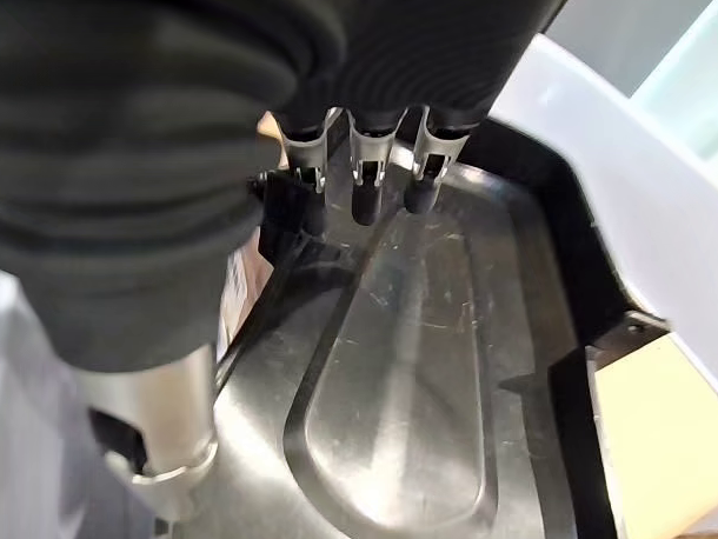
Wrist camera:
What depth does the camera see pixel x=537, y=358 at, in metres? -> 0.220 metres
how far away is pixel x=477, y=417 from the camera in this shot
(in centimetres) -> 17.9 centimetres
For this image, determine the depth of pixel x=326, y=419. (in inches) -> 5.9 inches
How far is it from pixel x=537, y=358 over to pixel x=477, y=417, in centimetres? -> 6.5 centimetres
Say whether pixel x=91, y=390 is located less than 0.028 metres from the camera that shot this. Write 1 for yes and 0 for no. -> 0
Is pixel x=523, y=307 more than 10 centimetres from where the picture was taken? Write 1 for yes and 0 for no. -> 1
